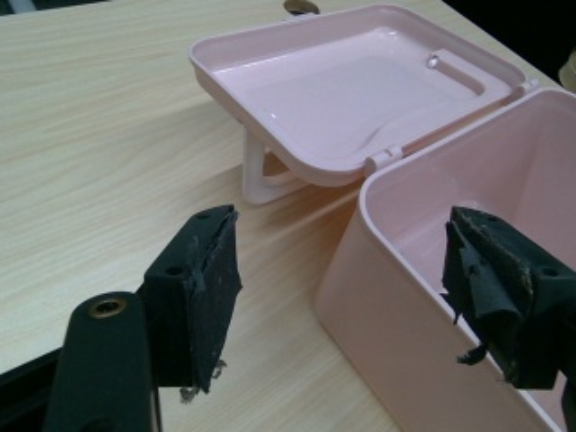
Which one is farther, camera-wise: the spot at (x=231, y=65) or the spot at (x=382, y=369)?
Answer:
spot at (x=231, y=65)
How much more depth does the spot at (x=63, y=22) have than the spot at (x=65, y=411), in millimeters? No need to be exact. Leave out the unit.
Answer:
372
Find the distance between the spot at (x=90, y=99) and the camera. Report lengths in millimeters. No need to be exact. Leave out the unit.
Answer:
366
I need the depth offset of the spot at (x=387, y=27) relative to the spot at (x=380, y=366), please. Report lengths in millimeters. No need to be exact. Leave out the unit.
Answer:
133
